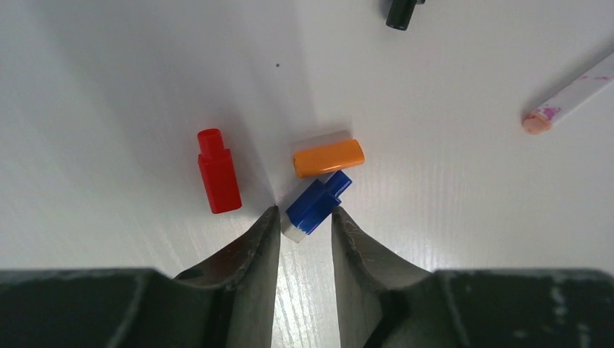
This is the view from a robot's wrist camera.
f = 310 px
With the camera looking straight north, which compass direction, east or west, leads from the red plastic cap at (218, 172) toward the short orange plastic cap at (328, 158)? east
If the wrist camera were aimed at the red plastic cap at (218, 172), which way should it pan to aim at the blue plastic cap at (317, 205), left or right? right
